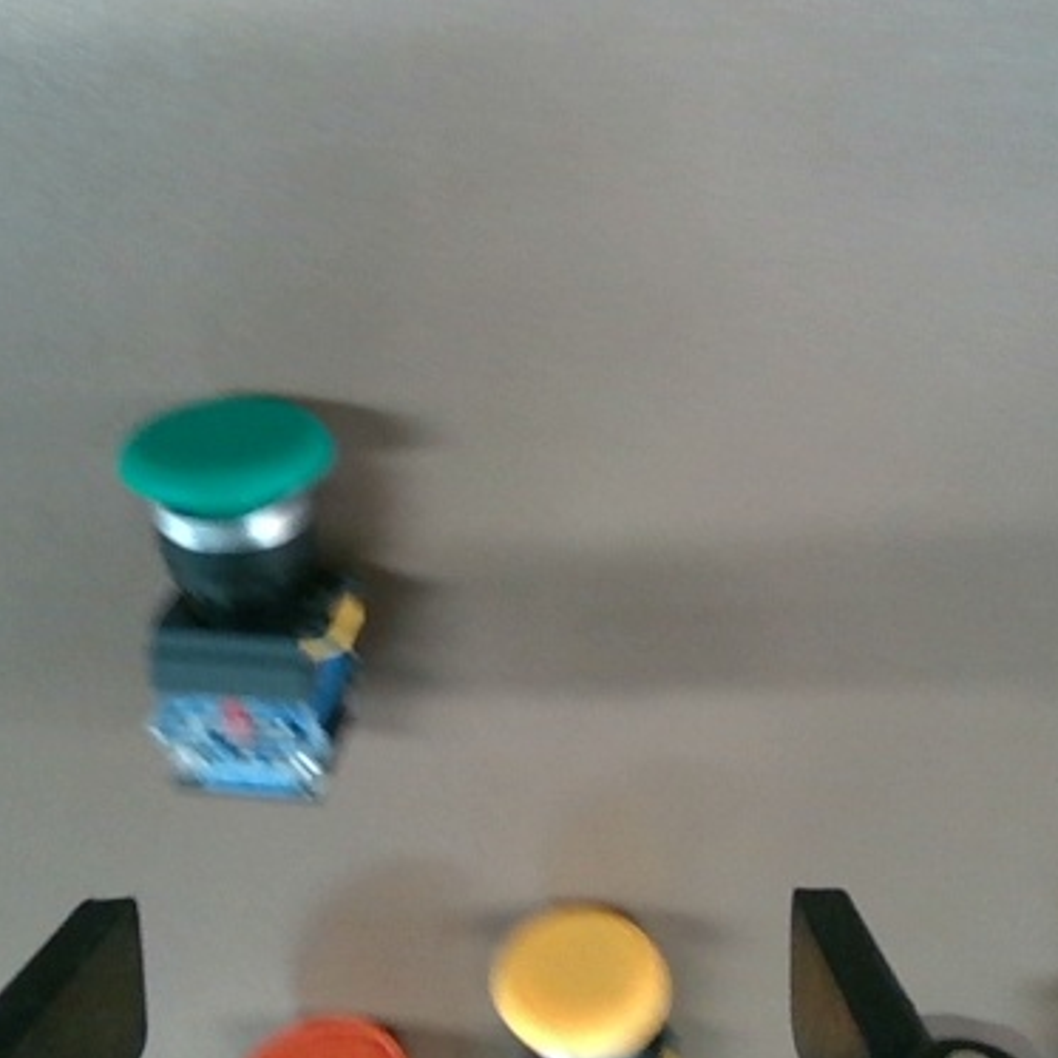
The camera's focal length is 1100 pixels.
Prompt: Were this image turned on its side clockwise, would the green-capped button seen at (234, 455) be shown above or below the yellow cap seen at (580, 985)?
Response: Above.

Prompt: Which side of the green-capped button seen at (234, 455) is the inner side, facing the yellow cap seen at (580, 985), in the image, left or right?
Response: Right.

